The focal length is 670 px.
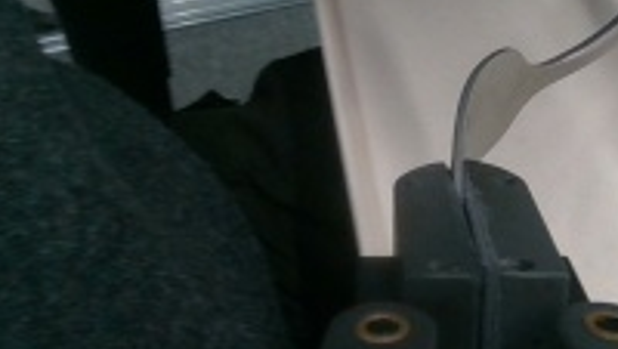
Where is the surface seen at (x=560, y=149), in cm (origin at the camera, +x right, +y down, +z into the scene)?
(9.0, -0.9, 23.1)

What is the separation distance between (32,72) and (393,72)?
129mm

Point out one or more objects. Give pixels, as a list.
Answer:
- spoon [604, 29]

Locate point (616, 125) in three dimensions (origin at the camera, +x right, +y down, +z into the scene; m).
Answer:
(0.111, -0.018, 0.231)

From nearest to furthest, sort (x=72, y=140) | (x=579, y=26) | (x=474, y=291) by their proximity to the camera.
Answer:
(x=474, y=291)
(x=72, y=140)
(x=579, y=26)

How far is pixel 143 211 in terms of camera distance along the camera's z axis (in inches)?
9.01

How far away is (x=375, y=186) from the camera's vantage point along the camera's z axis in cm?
23.8

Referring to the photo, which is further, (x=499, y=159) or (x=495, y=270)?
(x=499, y=159)

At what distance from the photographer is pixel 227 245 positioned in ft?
0.80

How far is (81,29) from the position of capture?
0.48 meters

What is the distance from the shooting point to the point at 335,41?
0.909 ft

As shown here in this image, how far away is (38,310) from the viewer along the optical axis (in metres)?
0.18

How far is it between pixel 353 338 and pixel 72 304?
5.10 inches

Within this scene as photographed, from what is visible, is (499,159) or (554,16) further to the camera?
(554,16)

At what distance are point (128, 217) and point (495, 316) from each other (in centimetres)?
15.1

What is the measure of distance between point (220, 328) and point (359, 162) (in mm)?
76

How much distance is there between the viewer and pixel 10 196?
196 mm

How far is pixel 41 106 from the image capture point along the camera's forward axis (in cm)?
21.8
